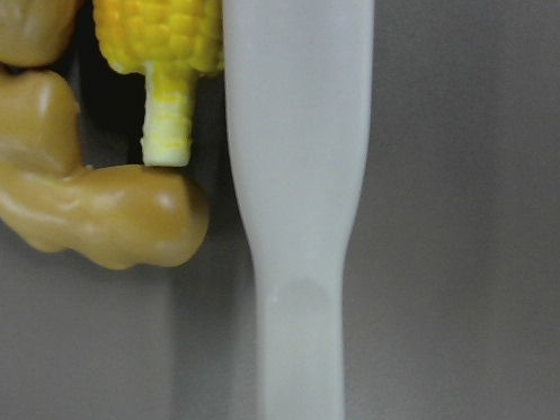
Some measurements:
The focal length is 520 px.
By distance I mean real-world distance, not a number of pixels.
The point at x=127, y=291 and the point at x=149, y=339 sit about 2.2 cm from each other.
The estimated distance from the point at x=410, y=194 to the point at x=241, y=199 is 10.8 cm.
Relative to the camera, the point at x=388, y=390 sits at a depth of 22.6 cm.
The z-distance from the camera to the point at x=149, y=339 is 20.9 cm.
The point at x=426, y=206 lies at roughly 21.7 cm from the camera.
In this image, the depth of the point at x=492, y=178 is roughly 21.9 cm.
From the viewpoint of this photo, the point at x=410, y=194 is 21.5 cm away.
